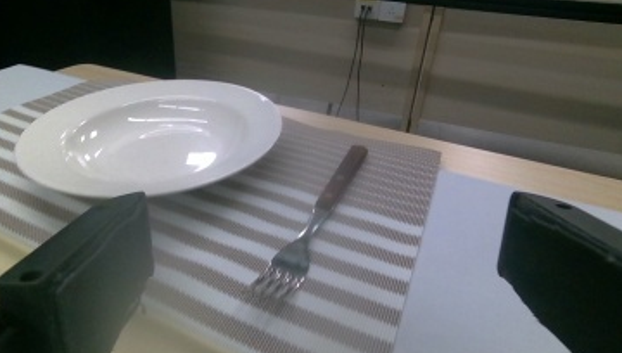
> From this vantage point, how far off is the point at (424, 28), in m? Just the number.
1.3
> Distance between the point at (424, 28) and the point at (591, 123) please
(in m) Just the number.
0.6
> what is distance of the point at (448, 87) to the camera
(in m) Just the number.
1.4
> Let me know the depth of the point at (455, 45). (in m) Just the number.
1.3
